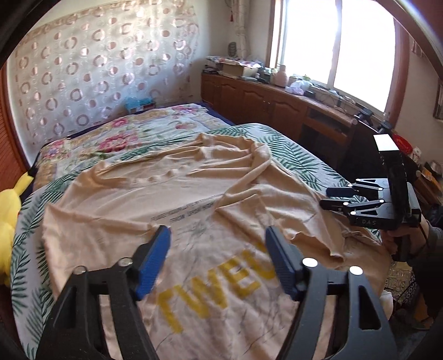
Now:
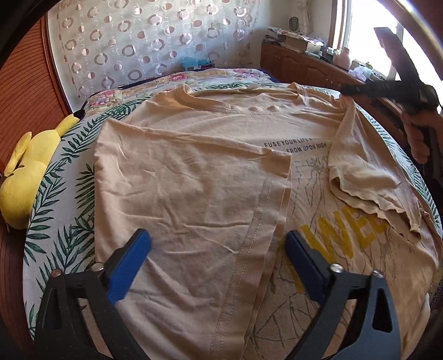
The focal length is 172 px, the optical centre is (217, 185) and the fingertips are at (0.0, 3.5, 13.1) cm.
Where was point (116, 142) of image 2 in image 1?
[55, 224]
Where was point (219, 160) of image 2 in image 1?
[117, 239]
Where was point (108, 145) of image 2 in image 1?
[50, 227]
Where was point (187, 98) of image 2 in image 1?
[99, 179]
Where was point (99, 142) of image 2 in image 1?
[44, 225]
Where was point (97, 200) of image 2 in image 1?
[50, 273]
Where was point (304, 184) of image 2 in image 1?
[181, 250]
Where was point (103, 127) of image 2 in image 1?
[45, 210]
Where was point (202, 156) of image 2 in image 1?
[107, 236]
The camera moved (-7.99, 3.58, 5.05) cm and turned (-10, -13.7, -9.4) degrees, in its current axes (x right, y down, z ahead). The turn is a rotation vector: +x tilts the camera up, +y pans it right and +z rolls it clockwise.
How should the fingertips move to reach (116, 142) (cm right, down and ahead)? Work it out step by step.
In image 1: (55, 224)
Lens distortion: too large to triangulate
Estimated depth ≈ 15.9 cm
Right of the camera ≈ -11.0 cm
Down from the camera ≈ -4.8 cm
From the fingertips = (right, down, depth) - fingertips = (-11.0, -4.8, 15.9) - (0.0, 3.5, 13.1) = (-11.0, -8.3, 2.8) cm
Is that point where the fingertips would close? no
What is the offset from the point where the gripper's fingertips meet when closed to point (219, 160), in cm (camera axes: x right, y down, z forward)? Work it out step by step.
In image 1: (117, 239)
Lens distortion: too large to triangulate
Estimated depth ≈ 14.6 cm
Right of the camera = (x - centre x) × depth / focal length = (219 - 217) × 14.6 / 172 = 0.2 cm
Down from the camera = (y - centre y) × depth / focal length = (160 - 185) × 14.6 / 172 = -2.1 cm
From the fingertips = (right, down, depth) - fingertips = (0.2, -2.1, 14.6) - (0.0, 3.5, 13.1) = (0.2, -5.6, 1.5) cm
Is that point where the fingertips would close? no
